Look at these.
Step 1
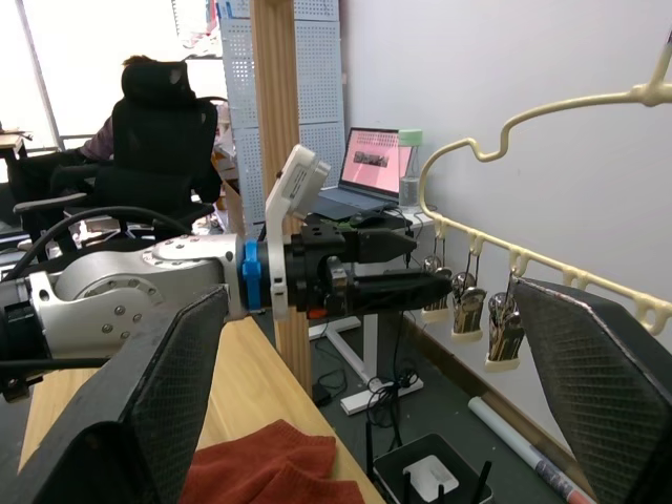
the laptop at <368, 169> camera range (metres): 1.462
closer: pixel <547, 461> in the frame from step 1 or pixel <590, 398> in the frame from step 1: pixel <590, 398> in the frame from step 1
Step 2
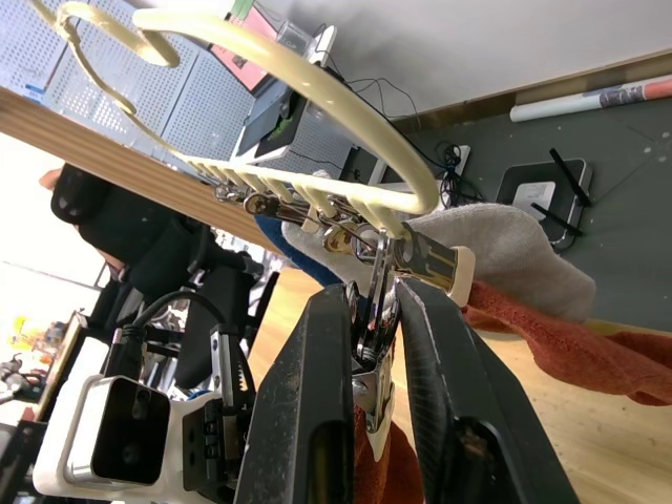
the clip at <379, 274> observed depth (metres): 0.105
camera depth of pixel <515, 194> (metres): 1.145
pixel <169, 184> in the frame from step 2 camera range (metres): 0.500
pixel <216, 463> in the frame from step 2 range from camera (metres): 0.179
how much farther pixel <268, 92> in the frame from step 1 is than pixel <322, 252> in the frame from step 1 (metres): 0.179
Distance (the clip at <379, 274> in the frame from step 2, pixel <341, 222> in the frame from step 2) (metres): 0.021
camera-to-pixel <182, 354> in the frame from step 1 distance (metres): 0.076
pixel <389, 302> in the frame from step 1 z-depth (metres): 0.275
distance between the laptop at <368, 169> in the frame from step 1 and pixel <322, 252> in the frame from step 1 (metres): 1.230
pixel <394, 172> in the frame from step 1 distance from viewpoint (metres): 1.366
